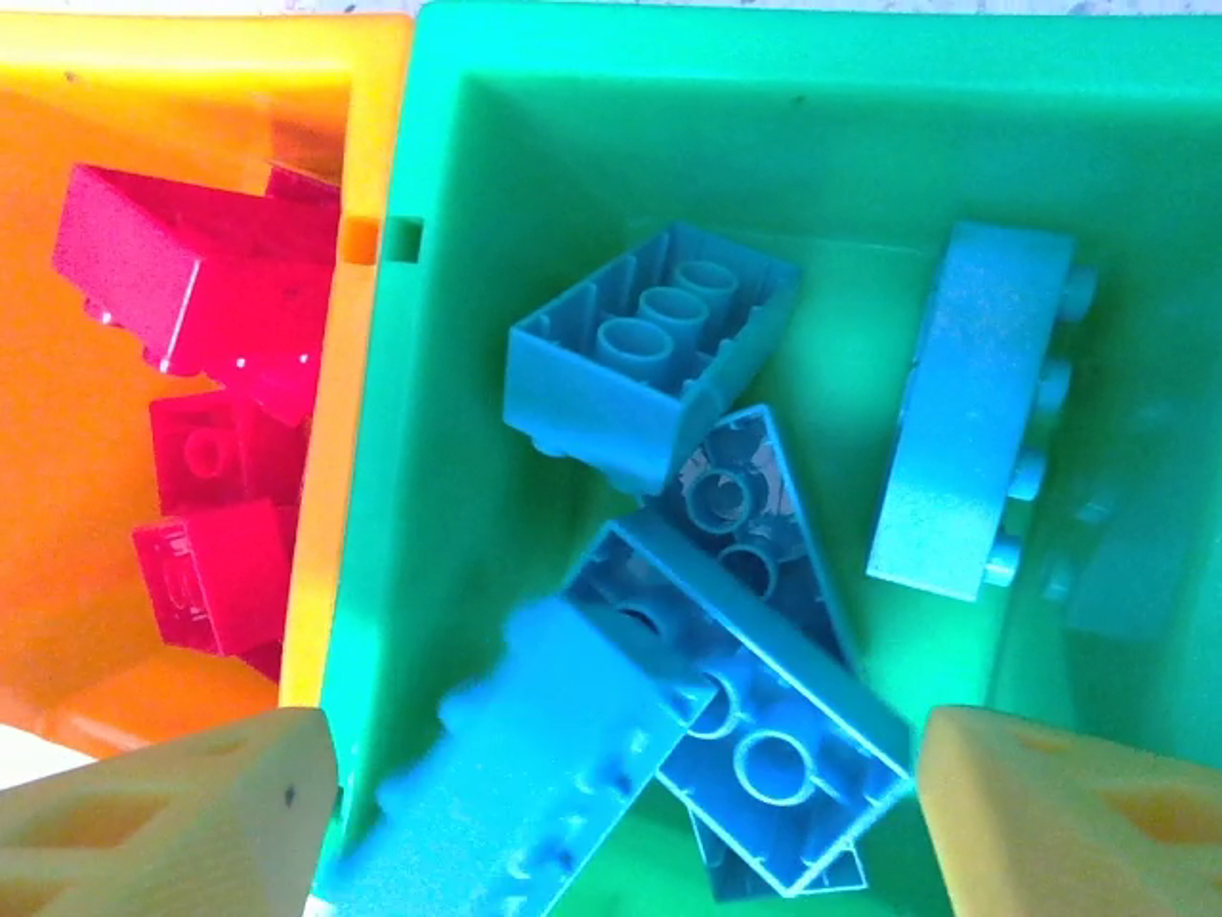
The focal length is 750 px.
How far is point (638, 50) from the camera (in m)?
0.097
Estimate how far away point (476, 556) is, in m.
0.135
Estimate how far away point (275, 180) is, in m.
0.174
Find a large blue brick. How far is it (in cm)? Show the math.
Pixel: (554, 744)
Edge pixels: (445, 735), (594, 849)
Size in the image = sqrt((594 - 445)^2 + (849 - 735)^2) = 188 px
True size ≈ 2.8 cm
Distance = focal length * true size / size in the image = 750 * 2.8 / 188 = 11.2 cm
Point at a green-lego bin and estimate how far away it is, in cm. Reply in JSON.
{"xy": [829, 142], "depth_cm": 10.7}
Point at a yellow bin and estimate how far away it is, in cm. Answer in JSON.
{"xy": [188, 100], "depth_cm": 13.7}
